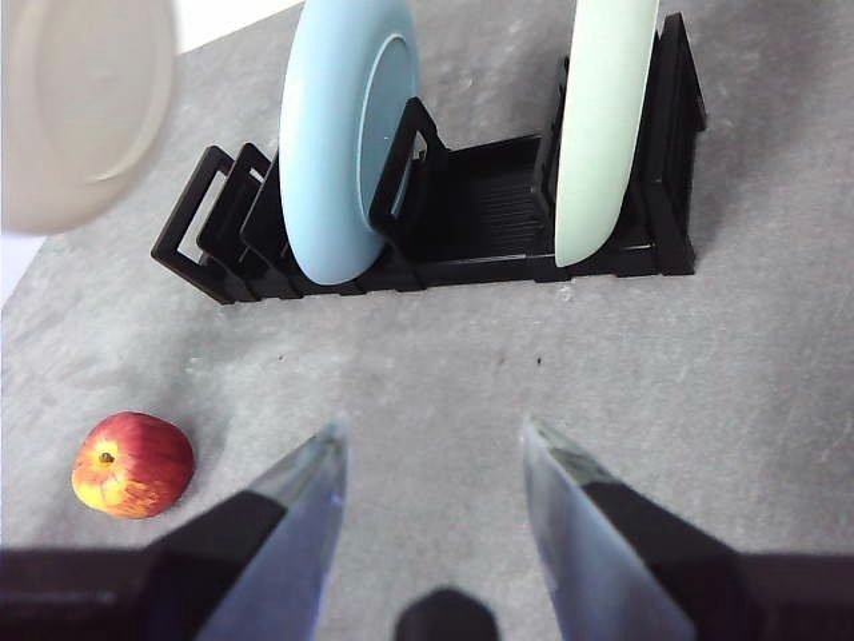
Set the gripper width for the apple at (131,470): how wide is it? 7.5 centimeters
